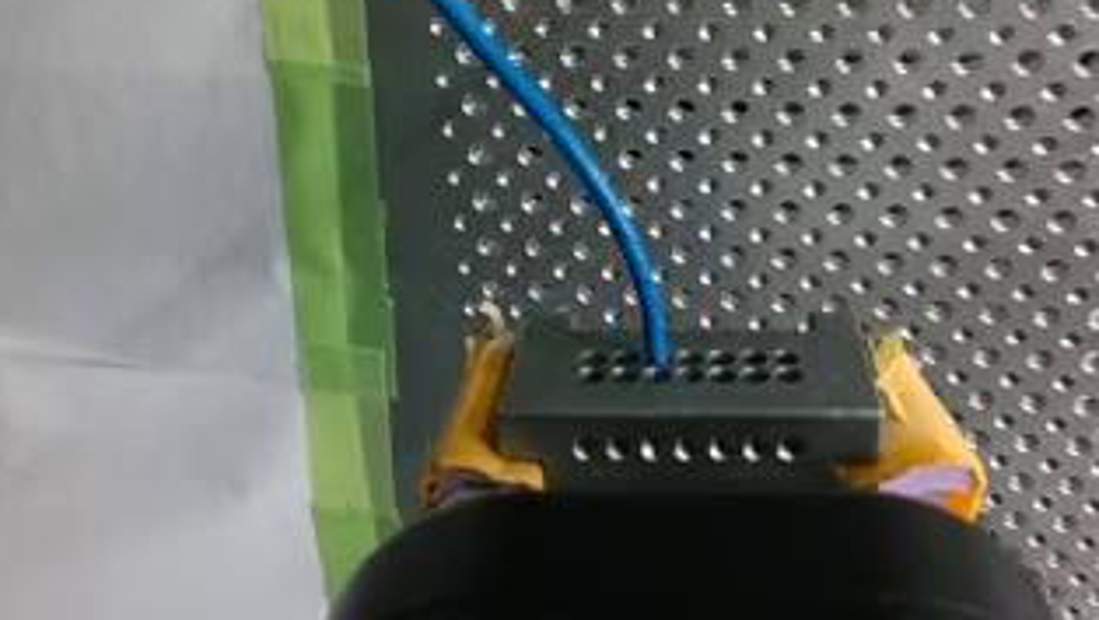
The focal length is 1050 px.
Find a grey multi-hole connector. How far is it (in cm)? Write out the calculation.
Pixel: (747, 418)
Edge pixels: (502, 402), (880, 402)
Size in pixels = 880 - 502 = 378 px
Real size ≈ 4.1 cm
Depth = focal length × real size / size in pixels = 1050 × 4.1 / 378 = 11.4 cm
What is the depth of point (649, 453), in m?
0.113
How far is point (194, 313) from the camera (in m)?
0.467
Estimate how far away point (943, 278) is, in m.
0.406
